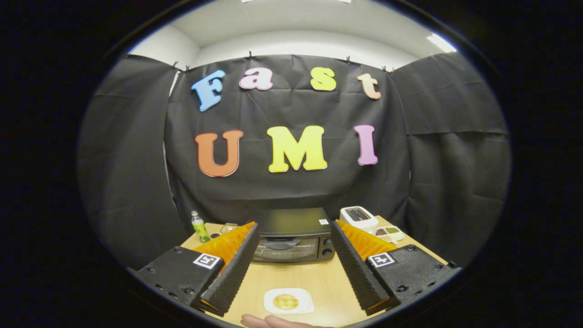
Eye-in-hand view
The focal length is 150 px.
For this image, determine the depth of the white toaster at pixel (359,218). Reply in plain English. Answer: Close to 552mm.
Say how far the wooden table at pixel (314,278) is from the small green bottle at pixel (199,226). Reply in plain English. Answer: approx 536mm
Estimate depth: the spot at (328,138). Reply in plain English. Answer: 911mm, roughly.
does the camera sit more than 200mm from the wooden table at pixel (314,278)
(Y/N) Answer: Y
